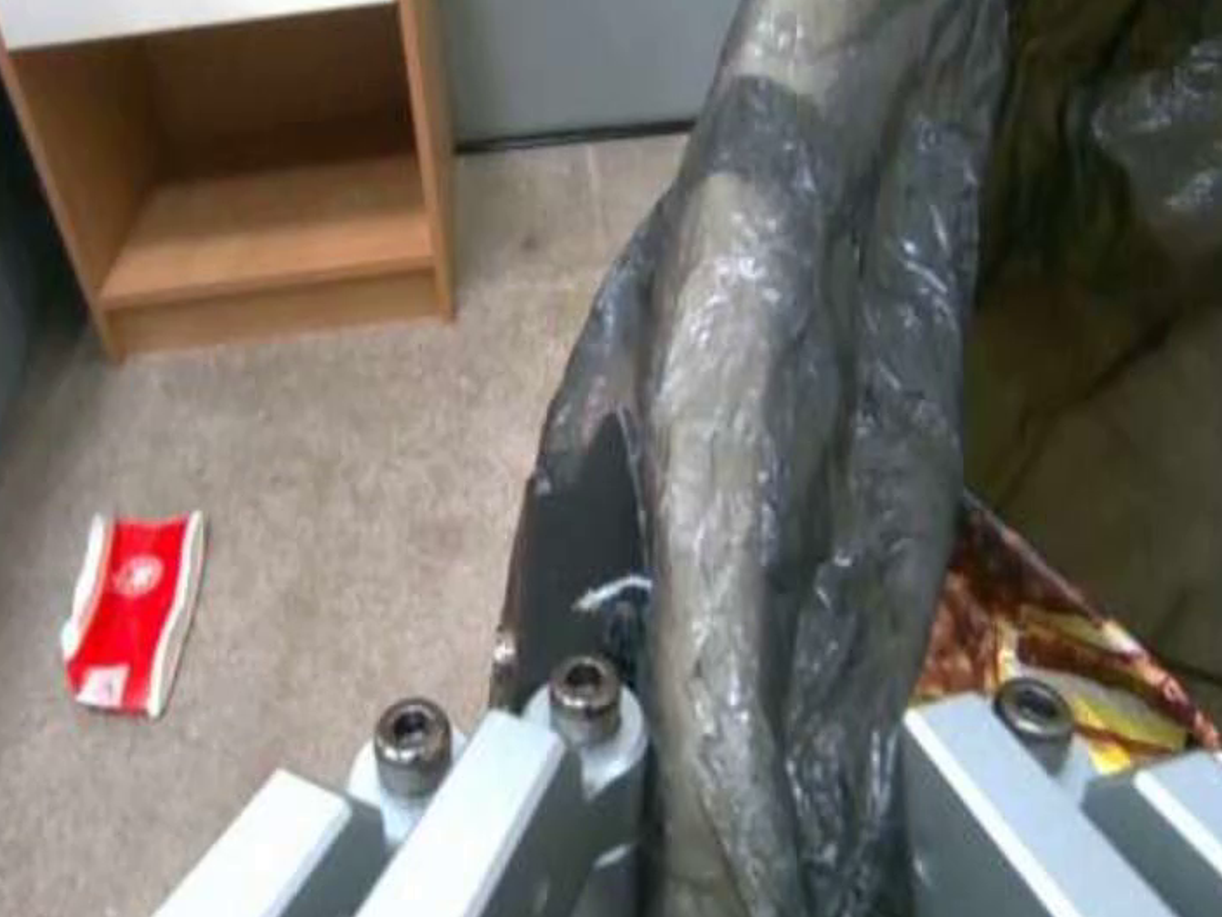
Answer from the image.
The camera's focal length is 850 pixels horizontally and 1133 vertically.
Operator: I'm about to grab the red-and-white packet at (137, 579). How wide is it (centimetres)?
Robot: That'd be about 10.5 centimetres.
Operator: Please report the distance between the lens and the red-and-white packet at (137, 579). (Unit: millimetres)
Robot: 741 millimetres from the camera.
